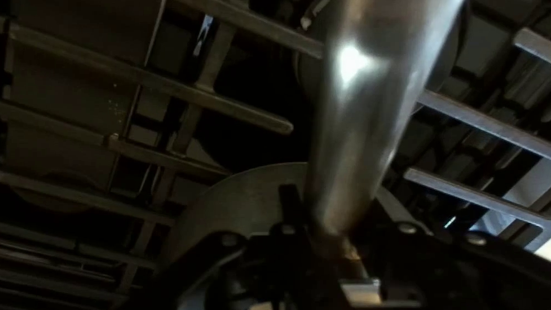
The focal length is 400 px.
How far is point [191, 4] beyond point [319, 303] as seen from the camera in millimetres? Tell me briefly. It's 117 millimetres farther away.
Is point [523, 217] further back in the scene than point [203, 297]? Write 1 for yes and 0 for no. 1
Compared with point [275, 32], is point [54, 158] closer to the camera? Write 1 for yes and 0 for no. 0
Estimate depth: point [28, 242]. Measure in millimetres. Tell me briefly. Depth: 306 millimetres.
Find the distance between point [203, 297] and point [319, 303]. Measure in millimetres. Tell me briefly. The distance is about 30 millimetres.
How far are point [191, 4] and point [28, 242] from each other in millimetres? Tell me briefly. 234 millimetres
